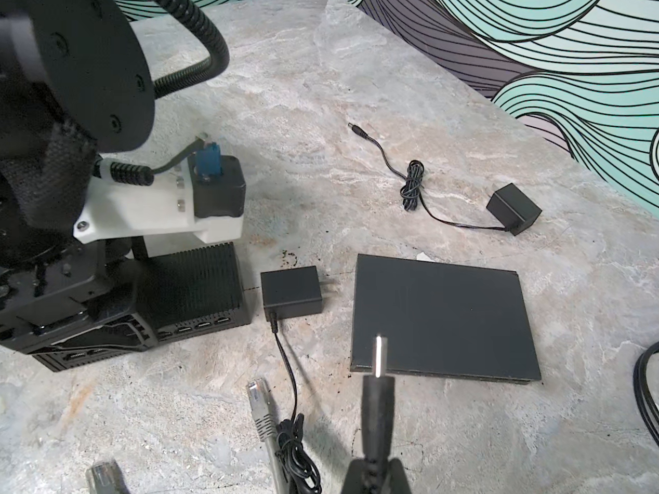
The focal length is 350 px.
If you had to point to where the flat black slab located at <445, 316> isn't, would you point right or left of centre?
left
Suppose two grippers wait at opposite side edges of the image. Which one, left or right, has the shorter reach to the switch located at <195, 283>?
left
Plotting raw top-origin pixel (x, y) centers on a standard y-up chart, which point sits nearer the chart's top, the black power adapter located at <291, 293> or the black plug located at <379, 397>?
the black plug
To drag the flat black slab located at <445, 316> away from the switch located at <195, 283>, should I pull it rightward in the picture?
yes
If a sonar at the camera pinged, whose echo would come back last, the black plug located at <379, 397> or the flat black slab located at <445, 316>?
the flat black slab
